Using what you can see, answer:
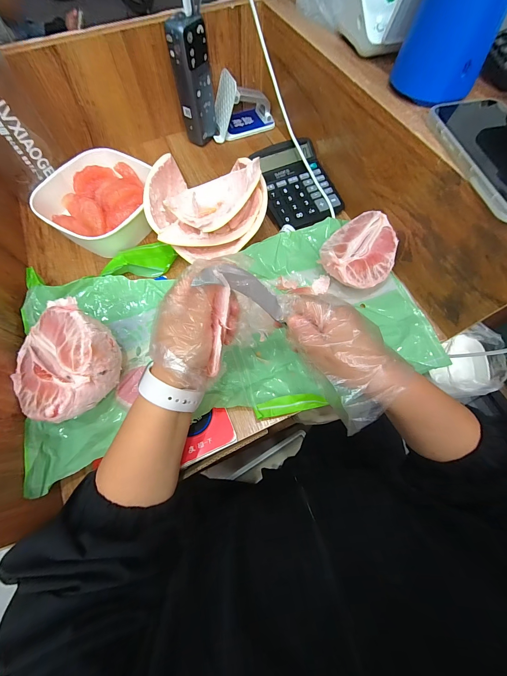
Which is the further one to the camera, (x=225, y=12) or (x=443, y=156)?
(x=225, y=12)

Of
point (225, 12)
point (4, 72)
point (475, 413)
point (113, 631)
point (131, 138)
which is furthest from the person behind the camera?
point (131, 138)

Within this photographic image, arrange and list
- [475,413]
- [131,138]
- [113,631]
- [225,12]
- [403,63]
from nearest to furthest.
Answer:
1. [113,631]
2. [475,413]
3. [403,63]
4. [225,12]
5. [131,138]

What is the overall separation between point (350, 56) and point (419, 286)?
0.326 m

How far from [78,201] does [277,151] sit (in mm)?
332

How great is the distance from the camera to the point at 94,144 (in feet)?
1.642

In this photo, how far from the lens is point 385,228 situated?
14.36 inches

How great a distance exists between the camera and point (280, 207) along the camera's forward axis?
0.427 metres

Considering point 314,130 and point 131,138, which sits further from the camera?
point 131,138

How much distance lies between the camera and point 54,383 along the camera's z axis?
0.261 metres

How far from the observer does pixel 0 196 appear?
1.379ft

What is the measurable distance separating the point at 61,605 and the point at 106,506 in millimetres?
66

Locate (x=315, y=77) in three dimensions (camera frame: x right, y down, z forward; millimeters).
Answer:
(93, -390, 397)

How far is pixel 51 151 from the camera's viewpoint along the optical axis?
42.0 centimetres

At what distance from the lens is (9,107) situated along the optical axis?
34.8 cm

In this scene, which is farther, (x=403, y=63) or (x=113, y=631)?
(x=403, y=63)

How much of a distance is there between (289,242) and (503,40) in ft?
1.080

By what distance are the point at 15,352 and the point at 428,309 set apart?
0.521 m

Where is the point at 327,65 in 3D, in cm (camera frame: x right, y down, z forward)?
(10.2, -37.8, 36.8)

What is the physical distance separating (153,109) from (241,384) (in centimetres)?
54.1

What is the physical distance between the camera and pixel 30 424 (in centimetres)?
28.6

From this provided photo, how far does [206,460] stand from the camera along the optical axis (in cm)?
30.8

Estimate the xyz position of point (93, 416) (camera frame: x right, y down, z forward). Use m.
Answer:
(-0.193, 0.095, 0.320)
